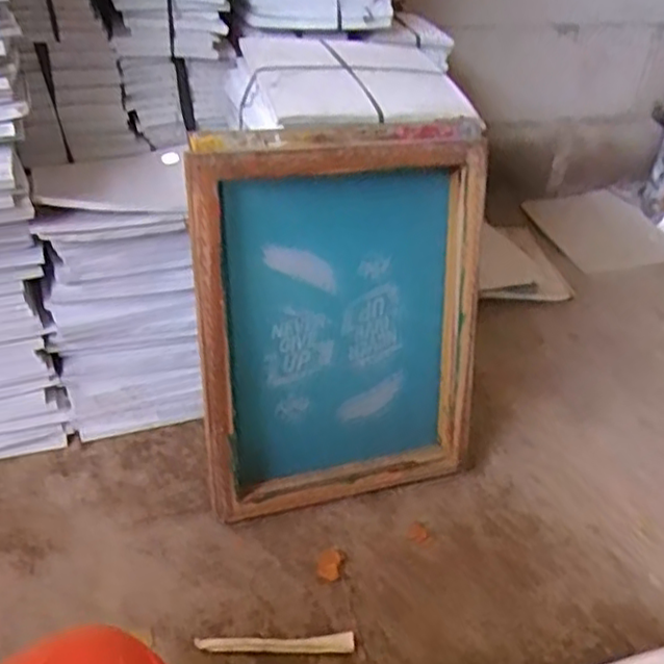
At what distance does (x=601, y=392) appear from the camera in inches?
43.59

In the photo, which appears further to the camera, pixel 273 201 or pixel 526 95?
pixel 526 95

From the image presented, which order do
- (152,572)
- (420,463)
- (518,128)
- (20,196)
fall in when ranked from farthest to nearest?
(518,128), (420,463), (152,572), (20,196)

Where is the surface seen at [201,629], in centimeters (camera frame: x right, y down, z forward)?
(-14.2, 32.4, 76.4)

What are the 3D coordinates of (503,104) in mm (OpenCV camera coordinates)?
(337, -447, 1378)

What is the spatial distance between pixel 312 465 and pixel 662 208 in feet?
3.342

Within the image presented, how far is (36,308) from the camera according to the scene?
0.860 metres

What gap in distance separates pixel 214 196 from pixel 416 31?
17.34 inches

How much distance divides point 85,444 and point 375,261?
461 mm

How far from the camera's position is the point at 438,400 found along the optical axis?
930mm

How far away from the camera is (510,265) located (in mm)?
1251

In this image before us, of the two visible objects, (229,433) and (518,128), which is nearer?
(229,433)

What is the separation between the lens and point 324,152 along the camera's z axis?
746 millimetres

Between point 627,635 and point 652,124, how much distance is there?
108.4 cm

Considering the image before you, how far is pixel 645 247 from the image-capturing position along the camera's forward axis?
1.419 metres

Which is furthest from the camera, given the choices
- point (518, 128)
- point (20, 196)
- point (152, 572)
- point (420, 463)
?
point (518, 128)

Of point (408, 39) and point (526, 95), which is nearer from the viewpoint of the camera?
point (408, 39)

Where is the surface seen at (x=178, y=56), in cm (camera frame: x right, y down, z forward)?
(-18.7, -33.6, 85.4)

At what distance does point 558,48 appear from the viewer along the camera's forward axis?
132.9cm

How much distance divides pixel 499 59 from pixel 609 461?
762mm

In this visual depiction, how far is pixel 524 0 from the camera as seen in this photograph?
4.049 feet

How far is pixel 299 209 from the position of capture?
760mm

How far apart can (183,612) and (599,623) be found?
0.475 metres
